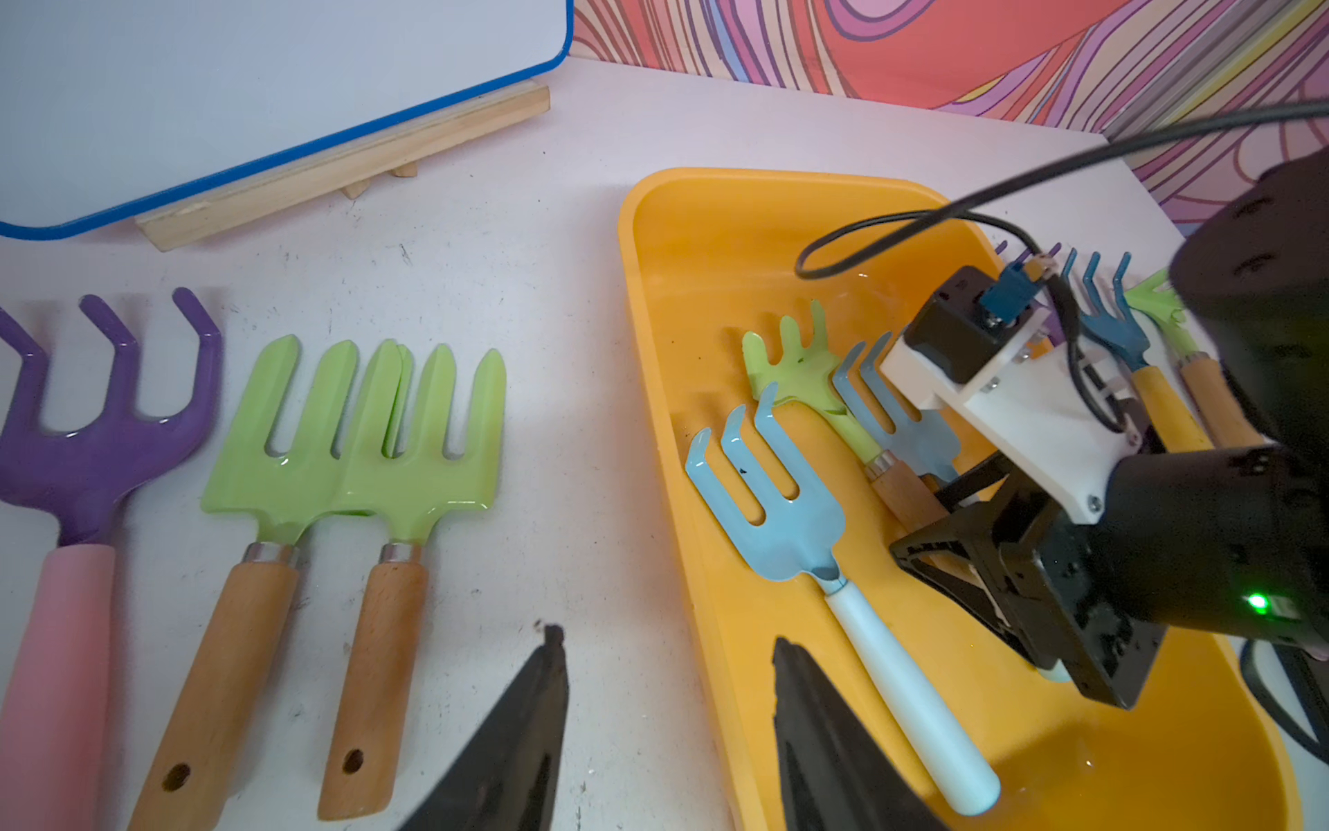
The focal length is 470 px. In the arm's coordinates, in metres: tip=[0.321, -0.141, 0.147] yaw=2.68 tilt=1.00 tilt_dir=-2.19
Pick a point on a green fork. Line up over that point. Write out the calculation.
Green fork: at (408, 486)
Spot straight below the gripper: (594, 680)
Error right in the picture ≈ -0.092 m
Error up in the picture ≈ 0.074 m
Picture right, in the arm's axes = (cos(yaw), sin(yaw)) = (cos(2.68), sin(2.68)) = (-0.895, 0.445)
Picture up, in the arm's axes = (-sin(yaw), cos(yaw)) = (-0.445, -0.895)
Move = error right × picture right + error up × picture up = -0.092 × (-0.895, 0.445) + 0.074 × (-0.445, -0.895) = (0.049, -0.107) m
New position = tip + move = (0.321, -0.141) + (0.049, -0.107) = (0.370, -0.248) m
Distance to move = √(0.049² + (-0.107)²) = 0.118 m
Already lined up (within 0.02 m)? 0.118 ≥ 0.02, so no
